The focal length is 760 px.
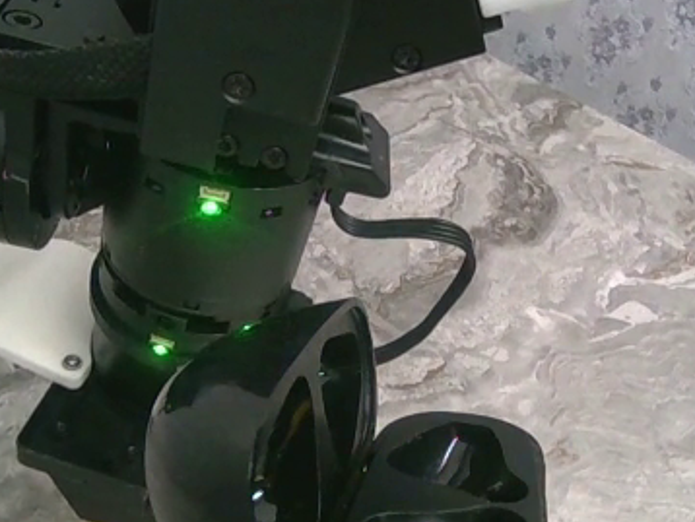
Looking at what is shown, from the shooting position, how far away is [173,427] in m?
0.065

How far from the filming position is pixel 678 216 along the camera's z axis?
0.571m

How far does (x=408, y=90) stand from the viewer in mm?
640

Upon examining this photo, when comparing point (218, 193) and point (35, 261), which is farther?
point (35, 261)

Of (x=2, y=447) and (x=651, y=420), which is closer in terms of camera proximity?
(x=2, y=447)

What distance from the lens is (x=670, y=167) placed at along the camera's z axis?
62.5 centimetres

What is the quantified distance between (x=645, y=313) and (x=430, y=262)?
0.473ft

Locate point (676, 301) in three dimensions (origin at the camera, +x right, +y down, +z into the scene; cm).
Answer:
(22.1, 2.7, 49.4)

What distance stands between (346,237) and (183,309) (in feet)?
0.920

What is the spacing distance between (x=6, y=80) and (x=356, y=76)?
0.075 m

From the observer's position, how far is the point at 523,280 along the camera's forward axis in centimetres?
48.4

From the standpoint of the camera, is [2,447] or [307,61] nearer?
[307,61]

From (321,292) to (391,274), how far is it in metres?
0.048

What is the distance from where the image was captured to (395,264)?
1.560 ft

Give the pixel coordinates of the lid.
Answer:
[266,470]

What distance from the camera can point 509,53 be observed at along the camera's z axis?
79.1 cm

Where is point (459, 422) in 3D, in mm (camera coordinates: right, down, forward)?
(14, 20, 93)

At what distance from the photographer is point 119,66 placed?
165 mm
